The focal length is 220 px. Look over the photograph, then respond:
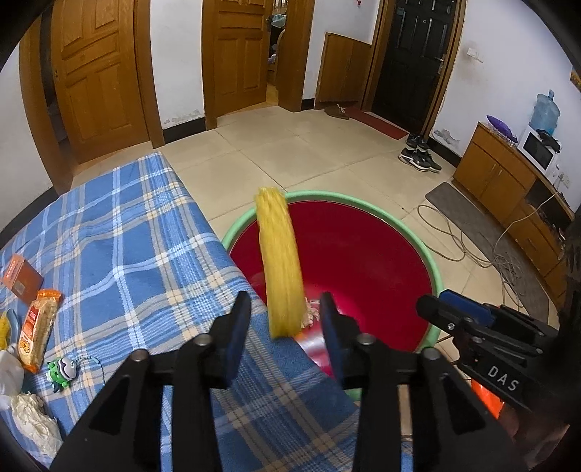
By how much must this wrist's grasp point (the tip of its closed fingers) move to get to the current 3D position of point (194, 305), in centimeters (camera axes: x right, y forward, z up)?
(-7.3, 2.9, -1.7)

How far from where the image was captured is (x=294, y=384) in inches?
5.11

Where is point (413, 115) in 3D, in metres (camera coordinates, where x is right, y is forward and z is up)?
(1.384, 1.911, 1.376)

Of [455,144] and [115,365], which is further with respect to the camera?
[455,144]

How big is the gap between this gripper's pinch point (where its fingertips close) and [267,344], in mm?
46

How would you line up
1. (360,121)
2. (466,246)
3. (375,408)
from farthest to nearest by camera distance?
(360,121) > (466,246) > (375,408)

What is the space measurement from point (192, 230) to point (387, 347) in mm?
199

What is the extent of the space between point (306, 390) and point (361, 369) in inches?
3.46

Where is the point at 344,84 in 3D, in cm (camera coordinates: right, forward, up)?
(62.8, 197.9, 172.4)

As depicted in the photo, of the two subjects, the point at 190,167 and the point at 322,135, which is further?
the point at 322,135

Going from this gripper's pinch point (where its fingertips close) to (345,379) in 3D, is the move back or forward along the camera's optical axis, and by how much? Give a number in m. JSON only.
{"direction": "back", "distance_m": 0.069}

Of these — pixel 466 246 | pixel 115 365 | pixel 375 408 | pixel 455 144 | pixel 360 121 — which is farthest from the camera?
pixel 360 121

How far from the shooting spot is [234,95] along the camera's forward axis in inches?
69.52

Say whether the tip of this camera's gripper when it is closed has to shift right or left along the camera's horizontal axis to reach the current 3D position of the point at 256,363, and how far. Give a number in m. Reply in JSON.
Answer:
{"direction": "left", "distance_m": 0.022}

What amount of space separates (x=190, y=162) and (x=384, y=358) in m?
1.46

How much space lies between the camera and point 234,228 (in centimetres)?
24.2

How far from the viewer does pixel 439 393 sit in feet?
0.14

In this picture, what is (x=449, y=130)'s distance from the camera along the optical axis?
1.57 metres

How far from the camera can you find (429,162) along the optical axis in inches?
57.18

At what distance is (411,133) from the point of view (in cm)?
201.3

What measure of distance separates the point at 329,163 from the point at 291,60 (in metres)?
1.29

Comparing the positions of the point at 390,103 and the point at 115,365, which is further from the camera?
the point at 390,103

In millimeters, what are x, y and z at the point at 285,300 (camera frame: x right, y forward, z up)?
(-1, 113, -31)

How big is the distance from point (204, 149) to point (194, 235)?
139.5cm

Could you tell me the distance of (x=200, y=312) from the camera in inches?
6.14

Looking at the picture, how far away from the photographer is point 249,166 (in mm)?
1262

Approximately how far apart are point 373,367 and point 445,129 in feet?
8.04
